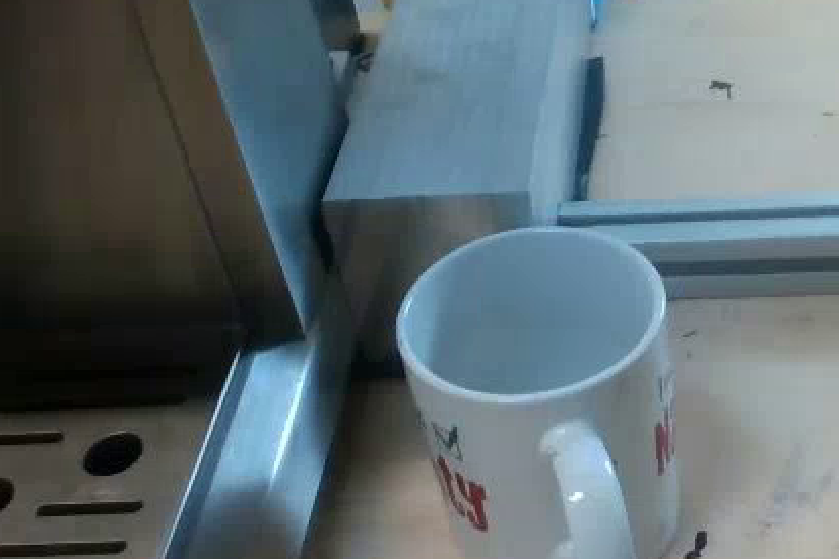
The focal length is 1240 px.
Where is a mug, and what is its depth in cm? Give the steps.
Position in the image: (517, 472)
Edge pixels: (431, 459), (675, 431)
Apparent size = √((675 − 431)² + (459 − 431)²) = 246 px
Physical size ≈ 7.7 cm
Distance = focal length × physical size ÷ apparent size = 1240 × 7.7 ÷ 246 = 38.8 cm
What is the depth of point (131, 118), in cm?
37.9
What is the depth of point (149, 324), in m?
0.439
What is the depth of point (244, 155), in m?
0.390
